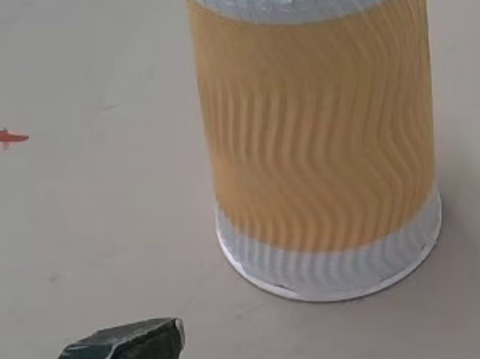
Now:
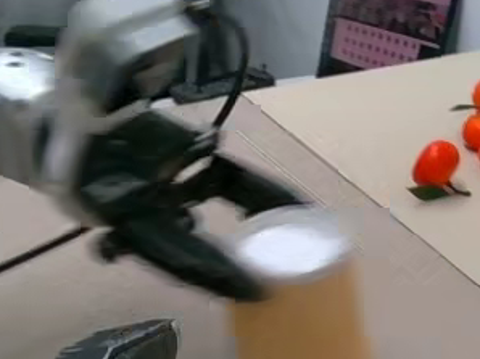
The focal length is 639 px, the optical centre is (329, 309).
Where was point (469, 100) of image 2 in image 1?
out of view
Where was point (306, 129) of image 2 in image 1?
out of view
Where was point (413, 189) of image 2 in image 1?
out of view
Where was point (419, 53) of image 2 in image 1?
out of view
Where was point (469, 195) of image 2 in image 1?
out of view
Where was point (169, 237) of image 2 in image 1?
out of view
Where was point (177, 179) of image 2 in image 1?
out of view
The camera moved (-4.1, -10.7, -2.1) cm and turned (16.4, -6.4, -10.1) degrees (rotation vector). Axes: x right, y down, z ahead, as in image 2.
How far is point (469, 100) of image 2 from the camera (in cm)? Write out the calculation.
In image 1: out of view, so can't triangulate
Depth ~ 72.8 cm
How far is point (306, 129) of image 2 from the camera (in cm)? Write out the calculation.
In image 1: out of view, so can't triangulate
Depth ~ 67.0 cm
